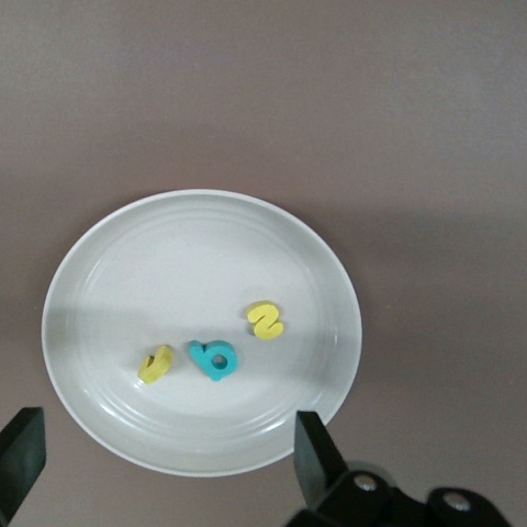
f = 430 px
the beige plate seen at (176, 257) depth along approach from fingertips (m) = 0.11
Image vertical correction to aim the gripper at the beige plate seen at (176, 257) = up
